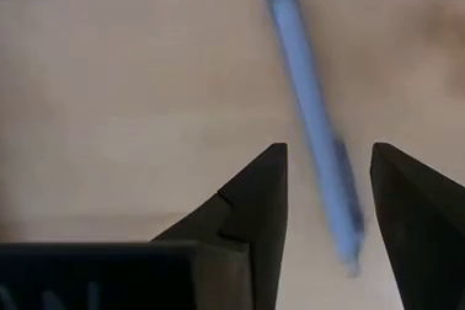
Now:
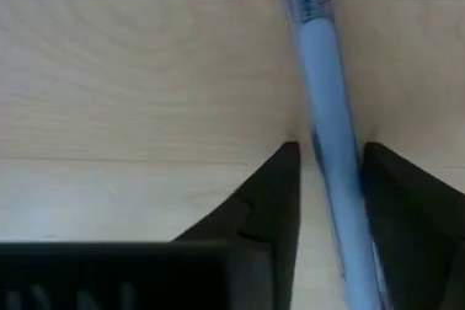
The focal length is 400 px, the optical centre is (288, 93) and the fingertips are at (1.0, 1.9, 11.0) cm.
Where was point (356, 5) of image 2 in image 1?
out of view
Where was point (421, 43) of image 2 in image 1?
[354, 11]
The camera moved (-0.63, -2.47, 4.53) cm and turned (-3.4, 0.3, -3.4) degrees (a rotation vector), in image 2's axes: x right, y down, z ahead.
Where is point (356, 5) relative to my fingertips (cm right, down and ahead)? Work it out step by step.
In image 1: out of view, so can't triangulate
Depth by eye ≈ 9.2 cm
Right of the camera = (x − centre x) × depth / focal length = (356 − 288) × 9.2 / 400 = 1.6 cm
Down from the camera = (y − centre y) × depth / focal length = (5 − 93) × 9.2 / 400 = -2.0 cm
From the fingertips = (right, down, depth) − fingertips = (1.6, -2.0, 9.2) − (1.0, 1.9, 11.0) = (0.6, -3.9, -1.8) cm
Between the fingers? no
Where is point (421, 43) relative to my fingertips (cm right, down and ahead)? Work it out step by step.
In image 1: (354, 11)
Lens distortion: small
Without the rotation = (354, 11) rotated by (3.4, -0.3, 3.4) degrees = (358, -10)
Parallax in x = 358 − 421 = -63 px
Pixels from centre = 358 − 288 = 70 px
Depth = (focal length × move right − pixels from centre × move ahead) / parallax = (400 × (-0.63) − 70 × 4.53) / (-63) = (-252 − 317.1) / (-63) = -569.1 / (-63) = 9.0 cm
Right of the camera = (x − centre x) × depth / focal length = (421 − 288) × 9.0 / 400 = 3.0 cm
Down from the camera = (y − centre y) × depth / focal length = (43 − 93) × 9.0 / 400 = -1.1 cm
From the fingertips = (right, down, depth) − fingertips = (3.0, -1.1, 9.0) − (1.0, 1.9, 11.0) = (2.0, -3.0, -2.0) cm
Between the fingers? no
